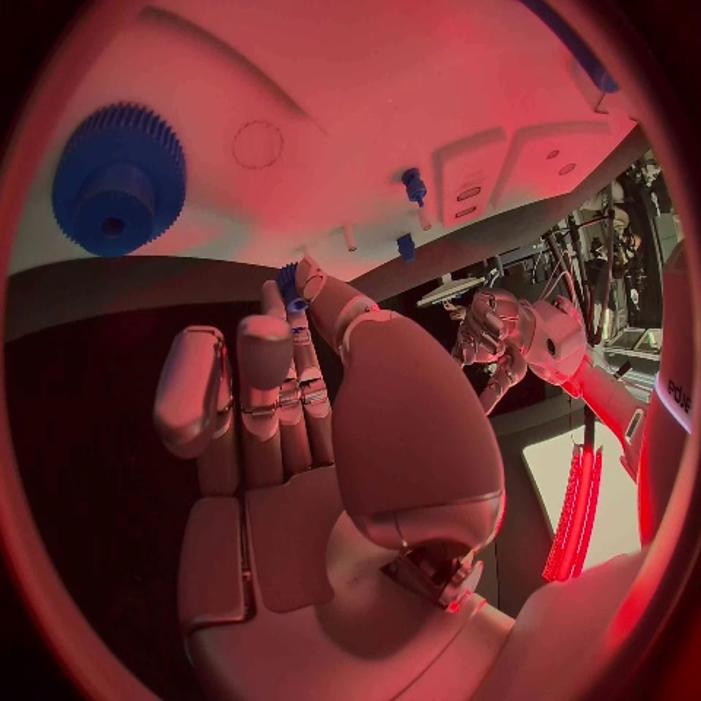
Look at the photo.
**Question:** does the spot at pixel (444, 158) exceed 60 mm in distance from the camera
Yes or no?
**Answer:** yes

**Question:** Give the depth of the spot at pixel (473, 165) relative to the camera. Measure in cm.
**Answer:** 9.7 cm

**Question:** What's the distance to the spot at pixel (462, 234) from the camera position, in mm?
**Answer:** 250 mm

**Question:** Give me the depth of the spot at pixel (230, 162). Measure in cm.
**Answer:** 6.4 cm

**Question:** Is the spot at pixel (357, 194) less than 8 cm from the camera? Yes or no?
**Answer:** no

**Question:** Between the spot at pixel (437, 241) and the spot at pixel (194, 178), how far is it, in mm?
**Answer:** 295 mm

